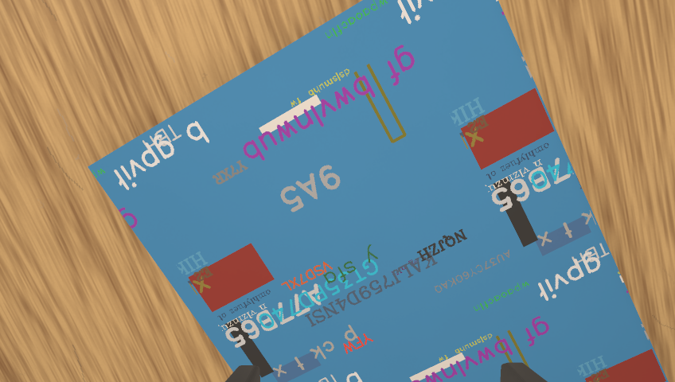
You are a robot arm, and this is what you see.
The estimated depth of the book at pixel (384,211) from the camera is 15 centimeters.
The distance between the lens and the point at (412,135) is 15 centimeters.
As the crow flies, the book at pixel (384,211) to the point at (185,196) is 7 centimeters.
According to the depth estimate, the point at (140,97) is 15 centimeters from the camera.
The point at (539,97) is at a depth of 14 centimeters.
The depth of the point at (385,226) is 15 centimeters.
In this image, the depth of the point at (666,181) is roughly 16 centimeters.
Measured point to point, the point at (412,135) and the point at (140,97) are 10 centimeters apart.
